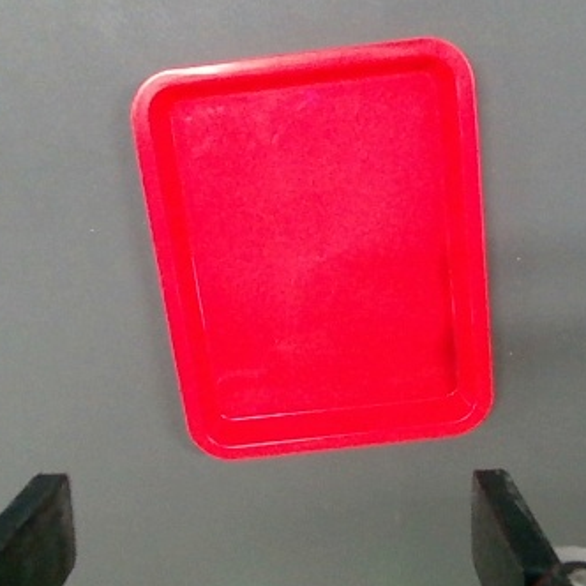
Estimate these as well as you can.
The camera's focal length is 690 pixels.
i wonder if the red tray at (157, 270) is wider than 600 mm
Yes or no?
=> no
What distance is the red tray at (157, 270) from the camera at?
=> 56.0 cm
